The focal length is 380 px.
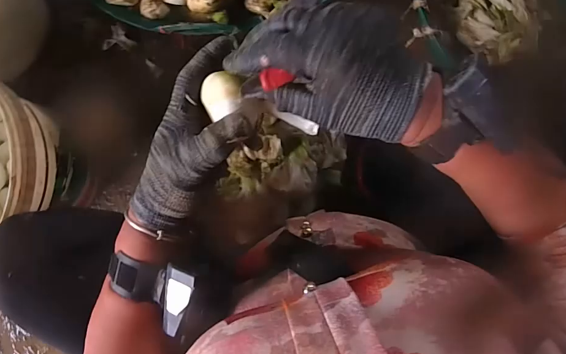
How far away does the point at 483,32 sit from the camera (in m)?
0.606

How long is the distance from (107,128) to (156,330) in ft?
2.243

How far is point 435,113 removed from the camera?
25.5 cm

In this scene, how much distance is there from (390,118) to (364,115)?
1.9 cm

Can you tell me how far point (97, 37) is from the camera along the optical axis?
2.302 feet

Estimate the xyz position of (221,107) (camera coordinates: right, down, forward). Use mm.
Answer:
(-46, -53, 280)

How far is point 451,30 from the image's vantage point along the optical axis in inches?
25.63

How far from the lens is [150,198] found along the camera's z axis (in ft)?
0.923

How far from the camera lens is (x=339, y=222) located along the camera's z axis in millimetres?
389

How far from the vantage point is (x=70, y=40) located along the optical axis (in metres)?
0.707

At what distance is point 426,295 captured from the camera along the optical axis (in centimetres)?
23.1

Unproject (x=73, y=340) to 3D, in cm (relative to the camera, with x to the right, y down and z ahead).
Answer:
(-20.8, 16.9, 31.4)

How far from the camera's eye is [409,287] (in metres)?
0.240

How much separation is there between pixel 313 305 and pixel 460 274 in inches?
4.33

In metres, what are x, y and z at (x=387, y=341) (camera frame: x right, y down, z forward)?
(0.066, 0.098, 0.207)
